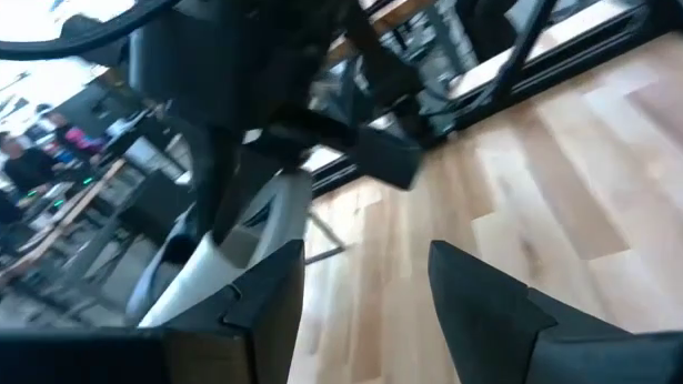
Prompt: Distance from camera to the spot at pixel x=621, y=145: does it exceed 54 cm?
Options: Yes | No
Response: No

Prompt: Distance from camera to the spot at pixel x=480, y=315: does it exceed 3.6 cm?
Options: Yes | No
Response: Yes

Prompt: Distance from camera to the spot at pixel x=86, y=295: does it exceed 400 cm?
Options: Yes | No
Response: No

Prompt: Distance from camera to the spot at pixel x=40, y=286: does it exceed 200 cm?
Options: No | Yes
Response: Yes

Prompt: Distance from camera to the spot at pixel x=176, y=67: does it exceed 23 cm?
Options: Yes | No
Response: No

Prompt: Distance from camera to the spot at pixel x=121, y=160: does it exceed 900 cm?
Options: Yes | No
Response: No

